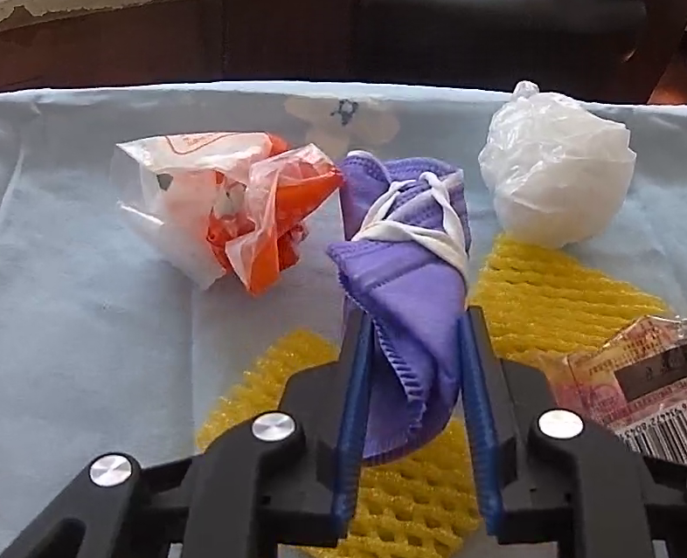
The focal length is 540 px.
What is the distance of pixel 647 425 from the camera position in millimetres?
120

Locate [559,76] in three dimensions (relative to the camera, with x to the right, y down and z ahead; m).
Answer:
(0.375, -0.349, 0.837)

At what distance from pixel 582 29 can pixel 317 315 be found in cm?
80.8

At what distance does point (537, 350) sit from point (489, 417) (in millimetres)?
89

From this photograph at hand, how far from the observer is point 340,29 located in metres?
0.677

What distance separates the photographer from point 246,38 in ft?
2.137

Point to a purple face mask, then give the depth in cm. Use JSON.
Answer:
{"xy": [401, 289], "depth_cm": 12.8}

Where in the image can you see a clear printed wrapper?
(668,385)

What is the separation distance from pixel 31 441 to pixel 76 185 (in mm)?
109

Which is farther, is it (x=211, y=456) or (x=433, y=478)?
(x=433, y=478)

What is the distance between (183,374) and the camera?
0.170 meters

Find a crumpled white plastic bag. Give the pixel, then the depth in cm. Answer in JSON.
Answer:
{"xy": [554, 167], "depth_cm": 18.3}

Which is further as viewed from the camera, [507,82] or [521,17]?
[507,82]

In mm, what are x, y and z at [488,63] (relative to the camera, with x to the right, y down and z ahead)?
(222, -333, 766)

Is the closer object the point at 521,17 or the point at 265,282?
the point at 265,282

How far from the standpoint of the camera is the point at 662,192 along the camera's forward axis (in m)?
0.243

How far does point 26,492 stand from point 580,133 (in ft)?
0.759

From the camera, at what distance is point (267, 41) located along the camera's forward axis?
26.12 inches

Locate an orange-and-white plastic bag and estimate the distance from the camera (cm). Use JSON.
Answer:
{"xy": [239, 202], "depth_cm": 16.3}

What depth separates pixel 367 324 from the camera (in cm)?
11.9

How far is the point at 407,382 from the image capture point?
0.116m
